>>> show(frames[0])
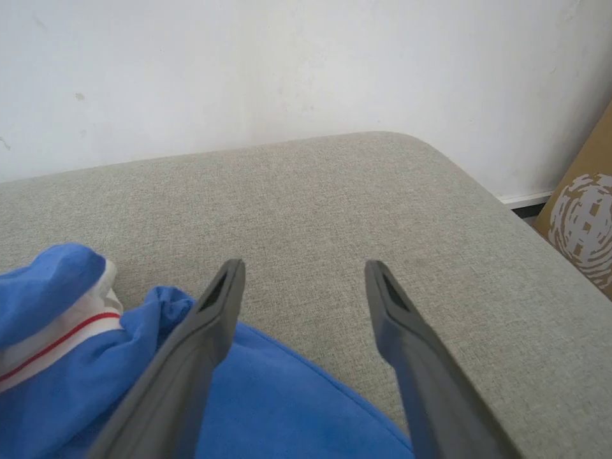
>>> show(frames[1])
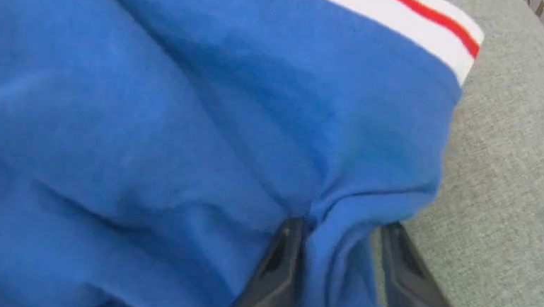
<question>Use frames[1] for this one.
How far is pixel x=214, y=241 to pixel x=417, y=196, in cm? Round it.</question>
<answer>6 centimetres</answer>
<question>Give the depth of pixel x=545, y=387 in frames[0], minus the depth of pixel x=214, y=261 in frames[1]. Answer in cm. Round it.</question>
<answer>8 centimetres</answer>
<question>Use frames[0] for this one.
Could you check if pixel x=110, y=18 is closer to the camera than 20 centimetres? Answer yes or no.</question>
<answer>No</answer>
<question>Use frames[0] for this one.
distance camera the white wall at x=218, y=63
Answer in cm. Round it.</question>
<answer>41 centimetres</answer>
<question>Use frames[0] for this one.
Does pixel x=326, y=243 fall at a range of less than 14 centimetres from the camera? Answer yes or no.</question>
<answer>No</answer>
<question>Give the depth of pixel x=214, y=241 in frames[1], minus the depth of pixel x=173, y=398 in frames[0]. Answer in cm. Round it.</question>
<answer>3 centimetres</answer>
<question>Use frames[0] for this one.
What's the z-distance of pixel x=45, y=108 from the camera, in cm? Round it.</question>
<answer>40 centimetres</answer>
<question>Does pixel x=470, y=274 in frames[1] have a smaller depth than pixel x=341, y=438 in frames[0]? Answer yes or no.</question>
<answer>Yes</answer>
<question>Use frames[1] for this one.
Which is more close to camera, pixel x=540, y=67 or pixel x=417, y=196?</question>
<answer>Pixel x=417, y=196</answer>
